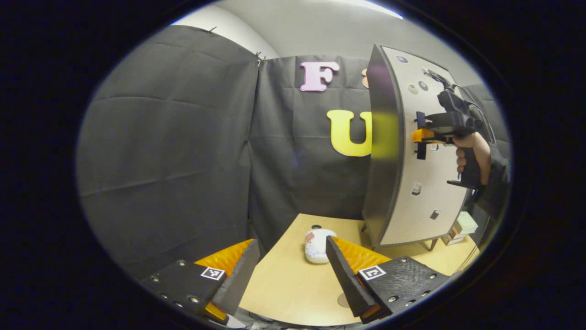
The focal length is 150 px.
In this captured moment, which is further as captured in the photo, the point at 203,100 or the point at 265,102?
the point at 265,102

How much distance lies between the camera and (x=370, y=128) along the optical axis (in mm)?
837

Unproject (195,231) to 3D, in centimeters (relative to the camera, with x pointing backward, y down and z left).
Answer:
(-64.9, 42.4, 56.5)

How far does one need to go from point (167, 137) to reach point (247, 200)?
2.498ft

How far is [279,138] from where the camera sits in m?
1.030

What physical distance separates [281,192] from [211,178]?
0.529m

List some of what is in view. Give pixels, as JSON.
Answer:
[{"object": "tabletop", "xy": [293, 289]}]

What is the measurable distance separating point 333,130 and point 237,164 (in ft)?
2.317

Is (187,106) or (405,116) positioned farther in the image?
(187,106)

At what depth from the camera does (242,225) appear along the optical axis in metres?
0.993

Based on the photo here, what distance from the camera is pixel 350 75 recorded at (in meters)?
0.851

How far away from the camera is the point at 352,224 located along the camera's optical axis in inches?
32.77

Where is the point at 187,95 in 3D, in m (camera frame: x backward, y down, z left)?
(-0.541, -0.447, 0.565)

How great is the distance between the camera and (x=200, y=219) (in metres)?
0.695

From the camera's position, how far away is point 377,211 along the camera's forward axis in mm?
496

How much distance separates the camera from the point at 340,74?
0.873m

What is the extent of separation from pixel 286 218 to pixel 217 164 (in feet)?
2.284

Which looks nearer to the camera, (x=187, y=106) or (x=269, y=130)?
(x=187, y=106)
